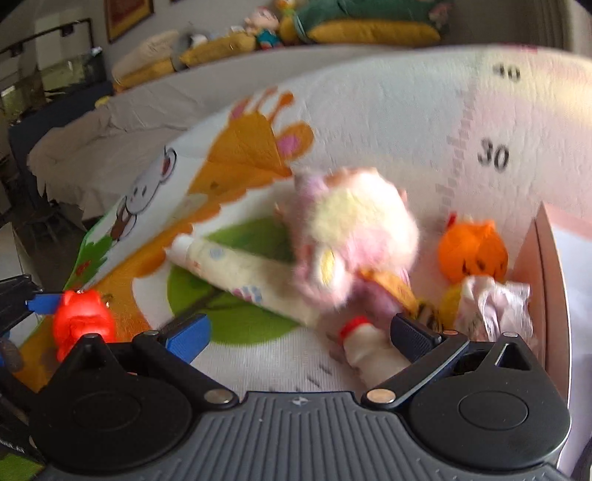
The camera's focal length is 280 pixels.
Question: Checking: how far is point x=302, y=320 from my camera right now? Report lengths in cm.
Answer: 17.7 cm

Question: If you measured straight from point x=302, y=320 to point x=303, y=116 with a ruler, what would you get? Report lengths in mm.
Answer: 248 mm

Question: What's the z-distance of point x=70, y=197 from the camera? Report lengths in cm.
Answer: 95.3 cm

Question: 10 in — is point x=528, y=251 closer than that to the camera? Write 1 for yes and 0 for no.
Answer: 1

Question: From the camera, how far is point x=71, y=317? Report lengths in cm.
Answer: 12.8 cm

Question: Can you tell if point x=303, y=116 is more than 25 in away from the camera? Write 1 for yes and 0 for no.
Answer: 0

